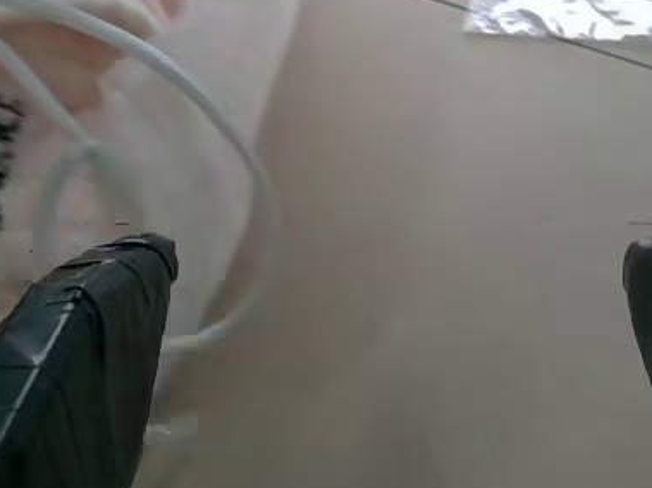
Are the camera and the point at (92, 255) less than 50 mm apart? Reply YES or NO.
NO
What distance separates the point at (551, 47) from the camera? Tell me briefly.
Maybe 228 mm.
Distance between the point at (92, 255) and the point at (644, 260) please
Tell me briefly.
Close to 77 mm.
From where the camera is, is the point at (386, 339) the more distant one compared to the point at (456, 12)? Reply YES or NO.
NO
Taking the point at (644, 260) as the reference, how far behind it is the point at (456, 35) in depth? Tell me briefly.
139 mm, approximately.
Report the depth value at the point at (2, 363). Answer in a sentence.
It's roughly 63 mm from the lens.
